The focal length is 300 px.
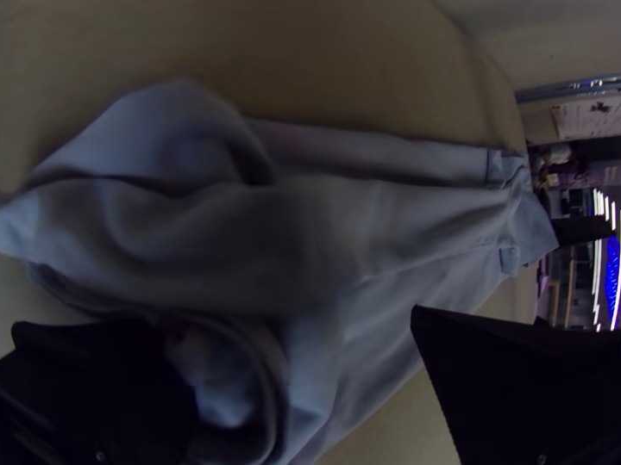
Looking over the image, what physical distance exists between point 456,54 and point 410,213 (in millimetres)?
302

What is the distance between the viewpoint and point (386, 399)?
0.173 metres

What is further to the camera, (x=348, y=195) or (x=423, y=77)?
(x=423, y=77)

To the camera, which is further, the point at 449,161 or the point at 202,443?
the point at 449,161

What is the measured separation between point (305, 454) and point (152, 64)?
19.9cm

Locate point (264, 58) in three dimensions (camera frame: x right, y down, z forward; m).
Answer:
(-0.024, -0.086, 0.129)

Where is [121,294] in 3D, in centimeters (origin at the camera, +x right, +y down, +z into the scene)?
(-5.9, 1.9, 7.8)

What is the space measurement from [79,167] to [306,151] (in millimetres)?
99

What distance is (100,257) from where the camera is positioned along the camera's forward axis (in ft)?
0.243

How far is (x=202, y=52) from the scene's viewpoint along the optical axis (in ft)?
0.354

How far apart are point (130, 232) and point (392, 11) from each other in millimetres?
278

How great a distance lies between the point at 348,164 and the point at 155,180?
0.321 feet

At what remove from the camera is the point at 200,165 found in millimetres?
93

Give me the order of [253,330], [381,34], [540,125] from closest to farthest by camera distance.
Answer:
1. [253,330]
2. [381,34]
3. [540,125]

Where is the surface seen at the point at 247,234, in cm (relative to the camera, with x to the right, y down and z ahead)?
(-2.1, 0.1, 9.7)

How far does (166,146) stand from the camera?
0.286 feet

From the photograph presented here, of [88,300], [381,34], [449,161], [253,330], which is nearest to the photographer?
[88,300]

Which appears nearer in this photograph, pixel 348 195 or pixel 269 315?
pixel 269 315

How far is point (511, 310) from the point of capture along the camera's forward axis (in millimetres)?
442

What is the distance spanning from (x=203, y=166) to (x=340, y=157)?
0.257 ft

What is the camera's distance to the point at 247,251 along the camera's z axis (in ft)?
0.320

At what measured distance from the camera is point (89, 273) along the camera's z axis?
0.072 metres

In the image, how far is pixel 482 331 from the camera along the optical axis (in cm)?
6.0
